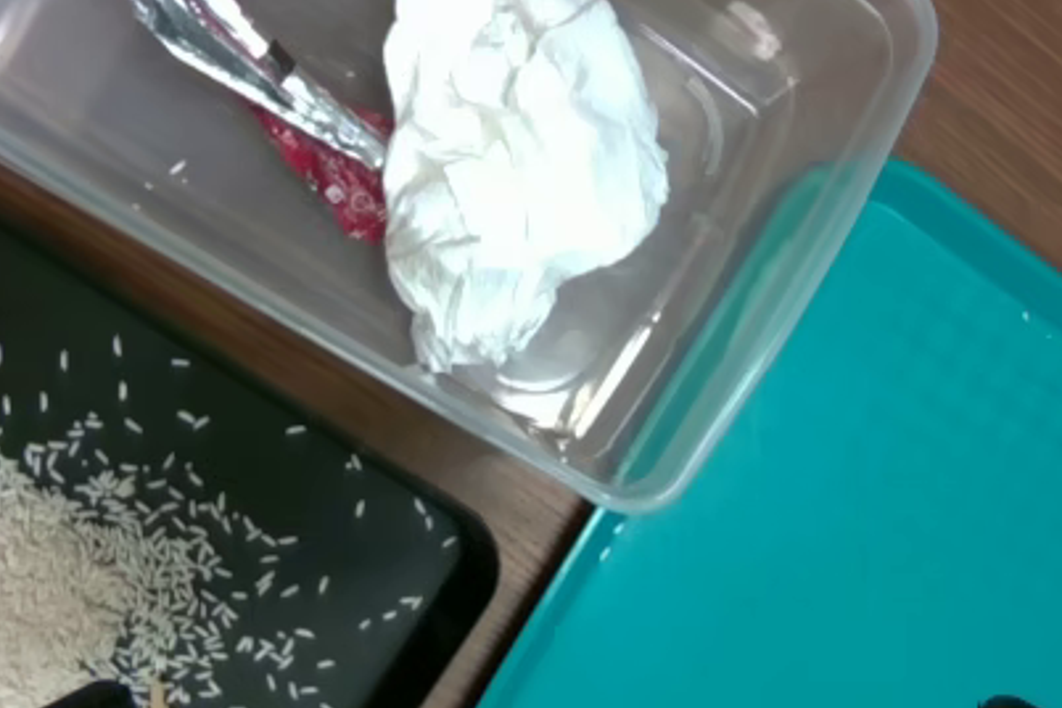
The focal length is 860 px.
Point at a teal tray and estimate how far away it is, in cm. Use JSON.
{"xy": [981, 521], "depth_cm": 39.0}
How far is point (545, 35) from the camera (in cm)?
28.9
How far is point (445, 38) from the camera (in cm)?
28.6
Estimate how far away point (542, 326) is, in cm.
34.2
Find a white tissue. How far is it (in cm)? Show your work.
Position in the image: (529, 159)
Edge pixels: (387, 161), (664, 161)
Size in pixels = 664 - 387 = 277 px
Actual size: about 10.0 cm
Distance = focal length * actual size / size in pixels = 860 * 10.0 / 277 = 31.0 cm
